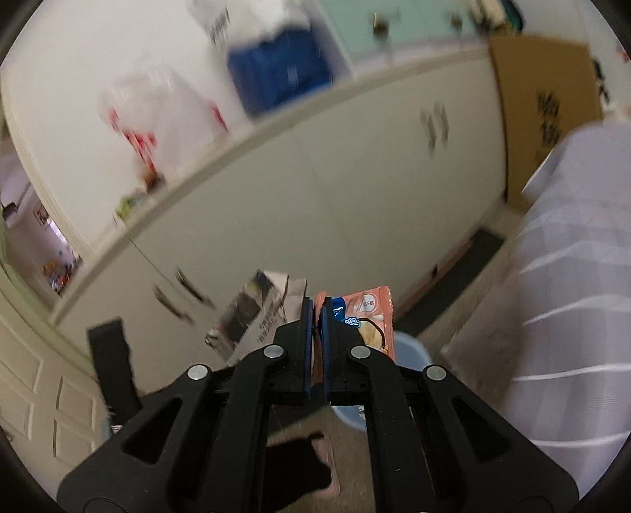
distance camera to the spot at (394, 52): 52.6cm.
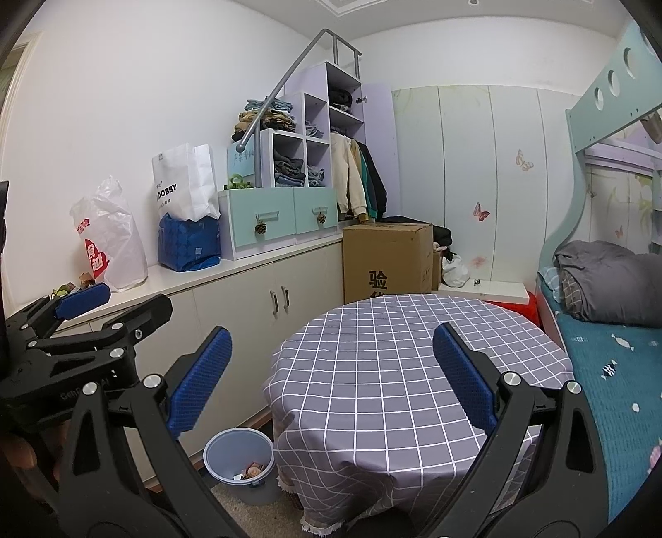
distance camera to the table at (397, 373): 38.7cm.
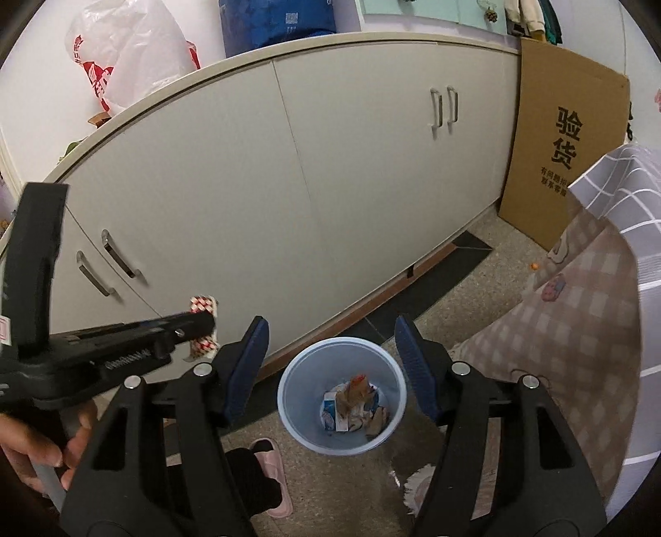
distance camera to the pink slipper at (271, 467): 49.1cm.
